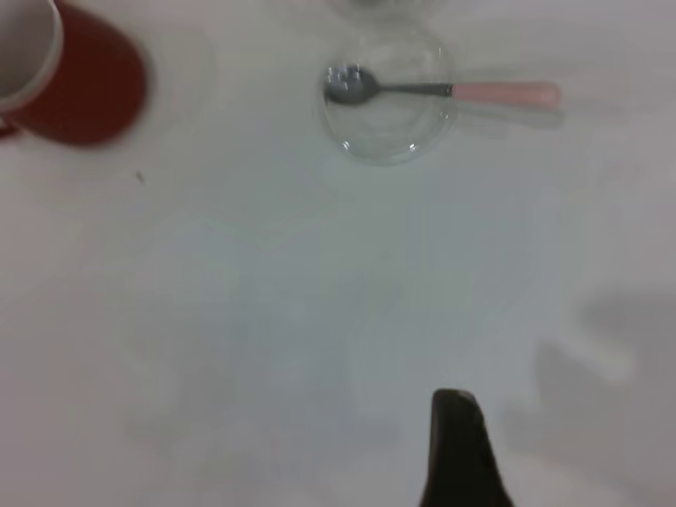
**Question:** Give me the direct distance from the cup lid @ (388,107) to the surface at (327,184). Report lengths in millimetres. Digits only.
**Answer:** 61

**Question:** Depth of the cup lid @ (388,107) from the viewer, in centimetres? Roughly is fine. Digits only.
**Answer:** 41

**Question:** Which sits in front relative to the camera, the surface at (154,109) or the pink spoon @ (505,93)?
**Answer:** pink spoon @ (505,93)

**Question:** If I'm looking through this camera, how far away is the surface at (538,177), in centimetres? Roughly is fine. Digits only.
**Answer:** 37

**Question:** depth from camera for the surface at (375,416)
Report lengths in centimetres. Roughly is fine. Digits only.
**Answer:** 38

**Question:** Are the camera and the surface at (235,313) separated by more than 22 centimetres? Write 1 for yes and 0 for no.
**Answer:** 1

